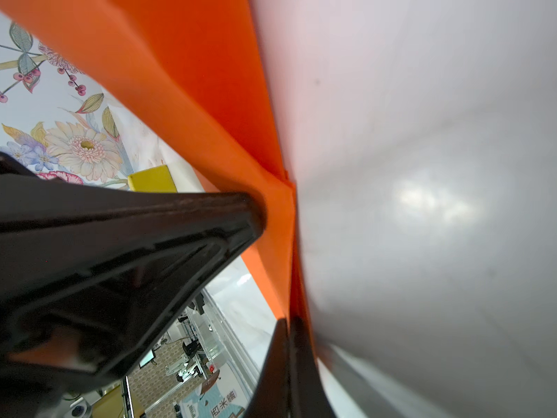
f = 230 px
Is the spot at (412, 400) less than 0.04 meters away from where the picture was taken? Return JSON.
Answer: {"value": false}
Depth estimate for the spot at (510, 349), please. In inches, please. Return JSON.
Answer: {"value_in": 1.4}
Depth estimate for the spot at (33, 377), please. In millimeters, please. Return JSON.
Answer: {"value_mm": 71}
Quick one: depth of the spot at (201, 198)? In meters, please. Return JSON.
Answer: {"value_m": 0.076}
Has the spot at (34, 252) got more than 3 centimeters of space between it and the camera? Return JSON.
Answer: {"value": true}
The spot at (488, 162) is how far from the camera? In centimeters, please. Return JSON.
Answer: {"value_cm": 2.9}
